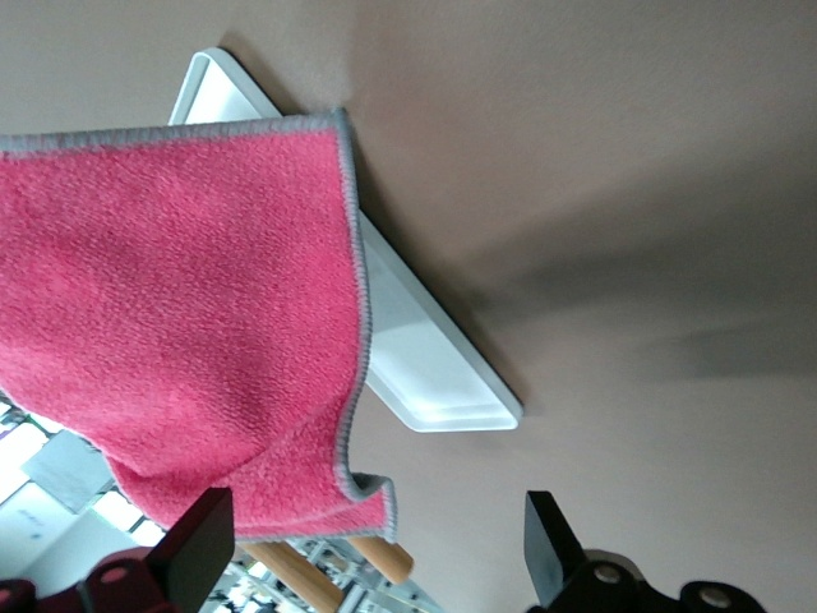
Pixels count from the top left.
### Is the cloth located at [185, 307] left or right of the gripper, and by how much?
Left: 3.0 in

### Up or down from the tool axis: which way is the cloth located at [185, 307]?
Up

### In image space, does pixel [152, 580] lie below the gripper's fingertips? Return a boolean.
True

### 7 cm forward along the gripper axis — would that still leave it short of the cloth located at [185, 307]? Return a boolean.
False

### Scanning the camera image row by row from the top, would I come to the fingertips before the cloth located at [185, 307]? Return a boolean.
False

